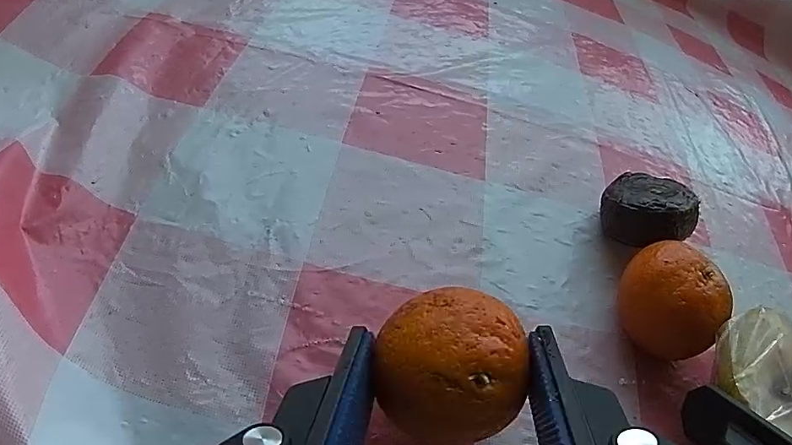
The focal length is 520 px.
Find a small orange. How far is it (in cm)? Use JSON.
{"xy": [452, 361], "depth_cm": 10.5}
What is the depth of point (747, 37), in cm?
50.4
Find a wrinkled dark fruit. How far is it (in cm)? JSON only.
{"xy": [645, 208], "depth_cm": 18.3}
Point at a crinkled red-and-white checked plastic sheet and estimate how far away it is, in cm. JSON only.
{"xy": [256, 37], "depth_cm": 22.0}
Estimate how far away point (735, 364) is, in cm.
14.1
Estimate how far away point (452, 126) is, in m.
0.219
